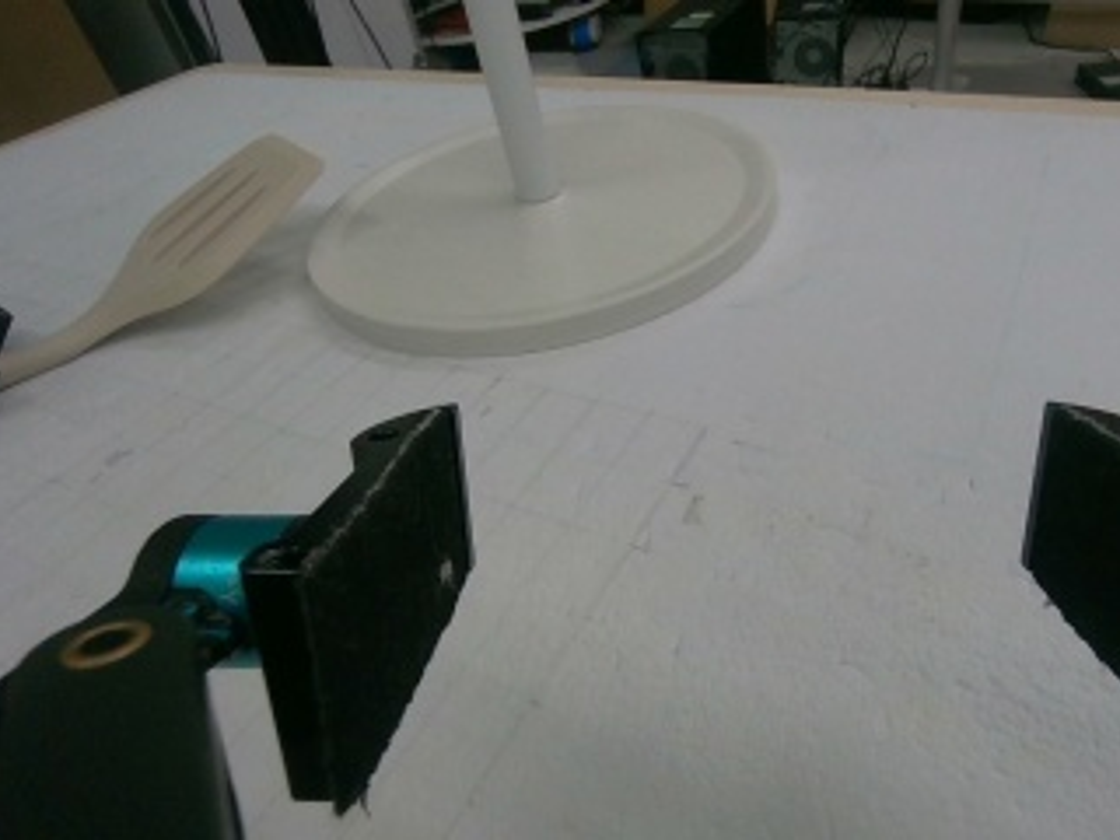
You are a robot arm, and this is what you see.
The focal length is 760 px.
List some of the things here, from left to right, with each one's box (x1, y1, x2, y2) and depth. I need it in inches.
1. white round stand: [308, 108, 777, 357]; 12.5 in
2. black computer tower: [637, 0, 766, 80]; 64.2 in

